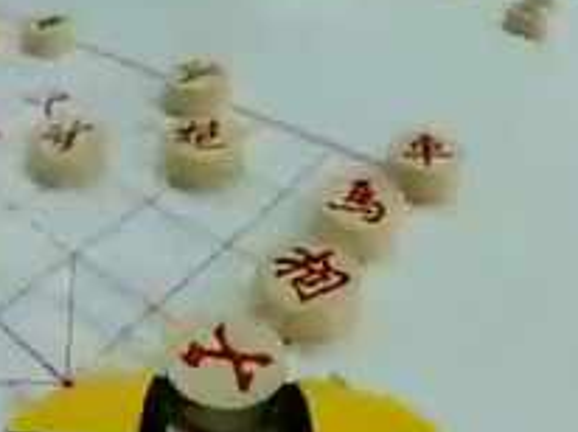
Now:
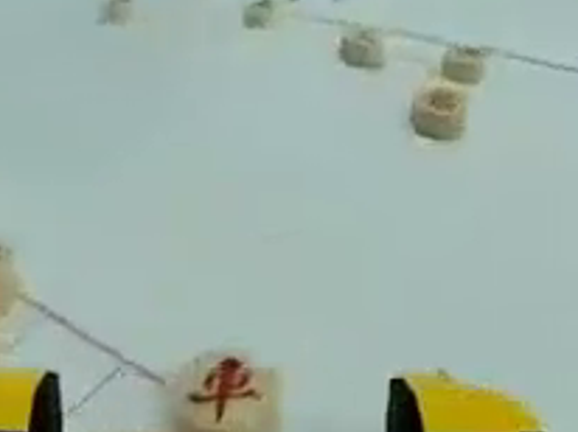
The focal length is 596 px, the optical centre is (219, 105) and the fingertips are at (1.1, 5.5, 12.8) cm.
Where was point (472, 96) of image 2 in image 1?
[549, 17]
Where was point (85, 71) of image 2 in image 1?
out of view
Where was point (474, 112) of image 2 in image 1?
[552, 28]
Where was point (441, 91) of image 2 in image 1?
[528, 6]
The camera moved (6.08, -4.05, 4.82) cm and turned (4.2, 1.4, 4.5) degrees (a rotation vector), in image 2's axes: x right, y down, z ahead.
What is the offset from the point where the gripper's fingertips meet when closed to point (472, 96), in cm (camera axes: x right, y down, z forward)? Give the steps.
Match in image 1: (549, 17)
Lens distortion: too large to triangulate
Depth ≈ 27.9 cm
Right of the camera ≈ 12.6 cm
Down from the camera ≈ -0.4 cm
From the fingertips = (right, down, depth) − fingertips = (12.6, -0.4, 27.9) − (1.1, 5.5, 12.8) = (11.5, -5.9, 15.1) cm
Between the fingers? no
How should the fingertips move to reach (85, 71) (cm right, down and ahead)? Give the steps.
Match in image 1: out of view, so can't triangulate
Depth ≈ 33.7 cm
Right of the camera = (x − centre x) × depth / focal length = (85 − 219) × 33.7 / 596 = -7.6 cm
Down from the camera = (y − centre y) × depth / focal length = (71 − 105) × 33.7 / 596 = -1.9 cm
From the fingertips = (right, down, depth) − fingertips = (-7.6, -1.9, 33.7) − (1.1, 5.5, 12.8) = (-8.7, -7.4, 20.9) cm
Between the fingers? no
